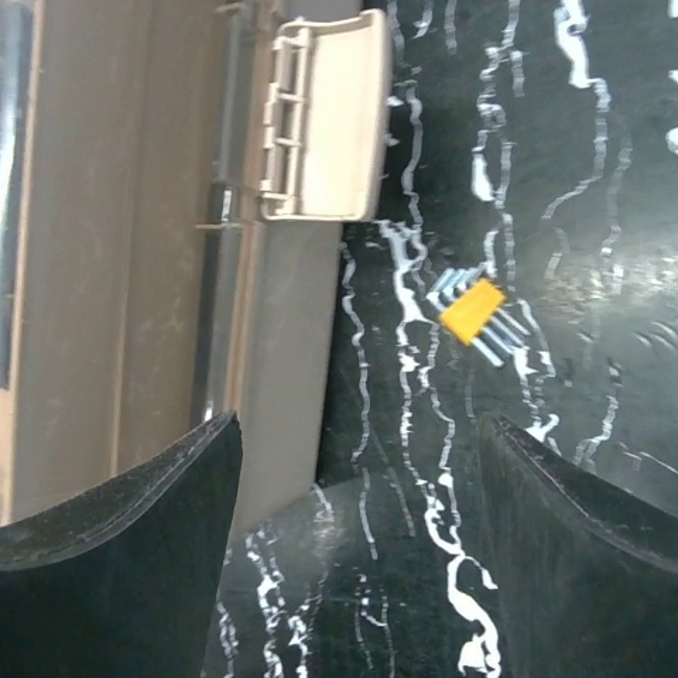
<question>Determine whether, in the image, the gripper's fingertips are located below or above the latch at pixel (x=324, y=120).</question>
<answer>Below.</answer>
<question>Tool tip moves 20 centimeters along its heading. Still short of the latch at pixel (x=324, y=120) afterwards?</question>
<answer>No.</answer>
